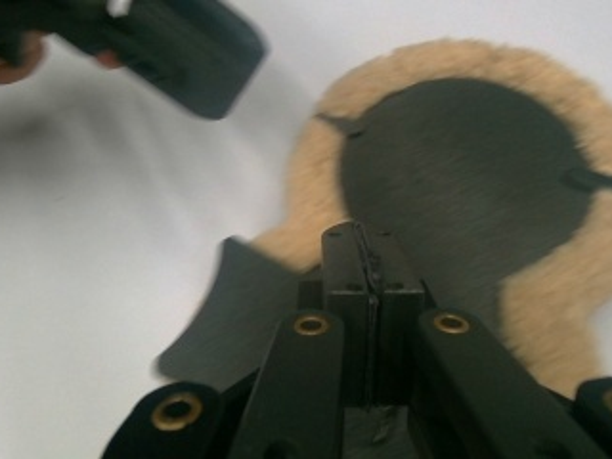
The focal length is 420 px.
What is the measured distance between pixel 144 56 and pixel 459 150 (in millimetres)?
116

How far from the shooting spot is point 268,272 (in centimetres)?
12.7

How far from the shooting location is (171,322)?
0.557ft

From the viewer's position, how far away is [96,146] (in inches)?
8.51

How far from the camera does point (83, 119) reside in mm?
225

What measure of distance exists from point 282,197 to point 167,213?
0.053m

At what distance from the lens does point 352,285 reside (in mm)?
80

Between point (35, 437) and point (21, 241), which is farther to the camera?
point (21, 241)

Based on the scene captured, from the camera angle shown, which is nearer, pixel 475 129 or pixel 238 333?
pixel 238 333

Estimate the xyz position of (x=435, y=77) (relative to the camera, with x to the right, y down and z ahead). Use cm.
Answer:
(5.4, -6.3, 17.0)

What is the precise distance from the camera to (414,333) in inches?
2.79

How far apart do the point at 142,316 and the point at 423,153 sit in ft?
0.427

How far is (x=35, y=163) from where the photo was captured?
217 millimetres

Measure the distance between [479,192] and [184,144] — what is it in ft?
0.461

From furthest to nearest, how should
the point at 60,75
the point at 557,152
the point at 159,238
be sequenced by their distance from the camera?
the point at 60,75 > the point at 159,238 > the point at 557,152

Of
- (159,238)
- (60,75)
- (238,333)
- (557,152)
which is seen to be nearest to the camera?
(238,333)

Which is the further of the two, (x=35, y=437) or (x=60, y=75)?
(x=60, y=75)

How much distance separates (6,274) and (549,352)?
21.6 centimetres

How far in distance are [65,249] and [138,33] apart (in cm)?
10.8

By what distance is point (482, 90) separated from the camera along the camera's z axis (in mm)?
163

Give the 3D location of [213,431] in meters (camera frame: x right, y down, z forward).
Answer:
(-0.012, 0.026, 0.053)

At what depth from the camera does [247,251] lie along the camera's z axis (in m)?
0.132

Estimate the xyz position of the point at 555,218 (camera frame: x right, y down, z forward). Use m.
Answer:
(0.085, -0.004, 0.138)
